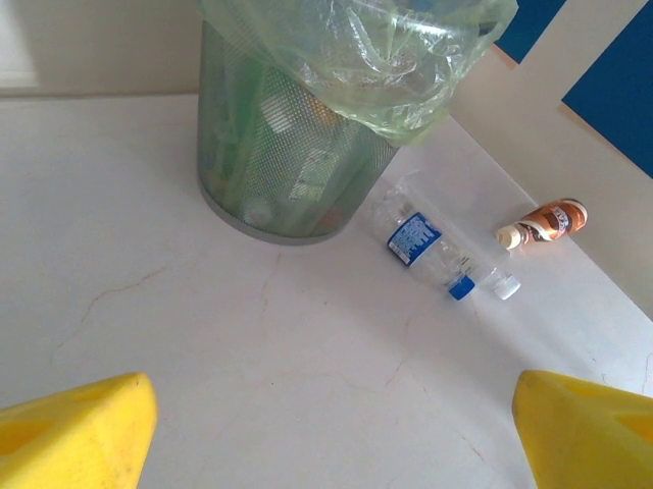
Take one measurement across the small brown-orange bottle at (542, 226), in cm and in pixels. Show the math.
Real size ≈ 5.1 cm
Endpoints: (535, 210), (548, 241)
Apparent size = sqrt((548 - 535)^2 + (241 - 210)^2) = 34 px
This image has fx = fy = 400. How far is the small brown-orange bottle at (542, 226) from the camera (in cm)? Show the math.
Depth = focal length * real size / apparent size = 400 * 5.1 / 34 = 60.0 cm
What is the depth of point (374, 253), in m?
0.513
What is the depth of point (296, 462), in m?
0.335
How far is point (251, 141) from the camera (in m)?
0.358
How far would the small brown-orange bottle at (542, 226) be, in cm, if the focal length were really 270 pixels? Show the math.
Depth = focal length * real size / apparent size = 270 * 5.1 / 34 = 40.5 cm
